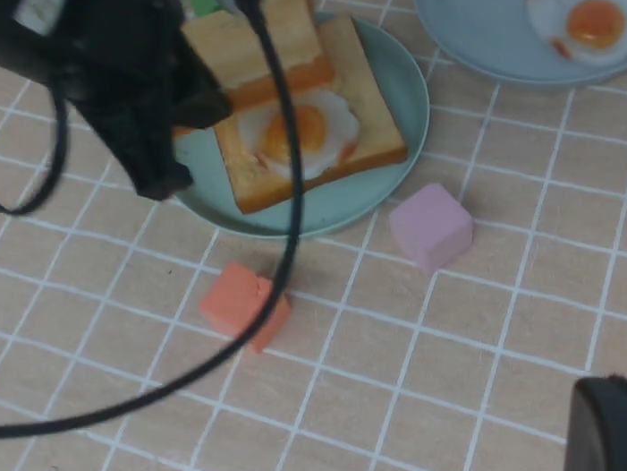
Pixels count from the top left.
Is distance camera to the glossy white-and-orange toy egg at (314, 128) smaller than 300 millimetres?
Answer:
No
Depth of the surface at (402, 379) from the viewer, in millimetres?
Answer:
Roughly 466 millimetres
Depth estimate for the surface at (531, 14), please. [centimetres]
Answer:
Roughly 56.9 centimetres
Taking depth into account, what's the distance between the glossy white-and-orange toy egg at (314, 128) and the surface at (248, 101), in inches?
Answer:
Roughly 1.9 inches
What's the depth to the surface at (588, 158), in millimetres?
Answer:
Roughly 517 millimetres
